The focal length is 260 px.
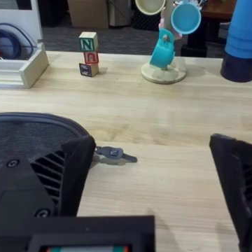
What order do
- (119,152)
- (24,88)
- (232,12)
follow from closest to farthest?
(119,152) < (24,88) < (232,12)

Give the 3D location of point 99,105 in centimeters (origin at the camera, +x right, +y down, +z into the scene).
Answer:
(-4.9, -3.9, 48.7)

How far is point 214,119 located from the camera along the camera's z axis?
0.439 meters

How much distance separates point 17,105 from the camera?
0.499 m

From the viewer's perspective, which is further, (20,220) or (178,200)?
(178,200)

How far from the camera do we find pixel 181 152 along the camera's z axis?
0.385 meters

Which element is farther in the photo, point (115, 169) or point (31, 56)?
point (31, 56)

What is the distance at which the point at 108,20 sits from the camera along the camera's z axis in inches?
122.64

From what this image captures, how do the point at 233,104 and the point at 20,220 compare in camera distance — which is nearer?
the point at 20,220

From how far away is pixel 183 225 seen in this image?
29.9cm

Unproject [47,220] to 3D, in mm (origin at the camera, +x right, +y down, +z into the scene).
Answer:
(-30, 37, 104)

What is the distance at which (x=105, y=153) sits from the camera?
14.36 inches

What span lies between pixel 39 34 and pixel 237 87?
440 mm

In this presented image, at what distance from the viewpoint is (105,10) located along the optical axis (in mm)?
3008

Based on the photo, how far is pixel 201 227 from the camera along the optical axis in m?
0.294

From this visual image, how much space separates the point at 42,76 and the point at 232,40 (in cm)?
40.9

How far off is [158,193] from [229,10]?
1.174m

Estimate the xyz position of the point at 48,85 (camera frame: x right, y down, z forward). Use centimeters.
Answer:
(-16.0, -8.6, 55.1)

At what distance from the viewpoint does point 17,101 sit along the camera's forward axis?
0.509m

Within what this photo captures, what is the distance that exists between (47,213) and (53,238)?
19mm

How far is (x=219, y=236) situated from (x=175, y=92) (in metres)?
0.298

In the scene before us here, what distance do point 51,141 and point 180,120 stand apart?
22.1 centimetres

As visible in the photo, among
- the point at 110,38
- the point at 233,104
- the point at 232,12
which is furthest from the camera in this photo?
the point at 110,38
